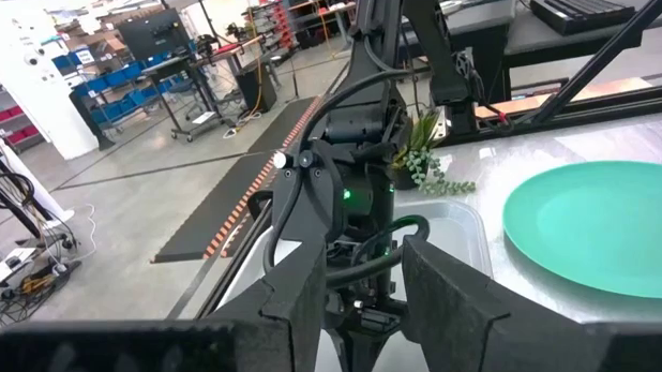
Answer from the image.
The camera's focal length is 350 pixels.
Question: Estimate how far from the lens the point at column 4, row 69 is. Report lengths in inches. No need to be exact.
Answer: About 200 in from the camera.

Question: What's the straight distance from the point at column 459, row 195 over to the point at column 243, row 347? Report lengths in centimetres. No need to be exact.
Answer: My estimate is 75 cm.

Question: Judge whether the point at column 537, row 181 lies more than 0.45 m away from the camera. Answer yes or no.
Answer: yes

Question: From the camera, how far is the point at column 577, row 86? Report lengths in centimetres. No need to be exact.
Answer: 85 cm.

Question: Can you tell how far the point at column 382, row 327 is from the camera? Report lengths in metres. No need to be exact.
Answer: Estimated at 0.32 m.

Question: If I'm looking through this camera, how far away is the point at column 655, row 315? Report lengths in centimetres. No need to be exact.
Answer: 39 cm from the camera.

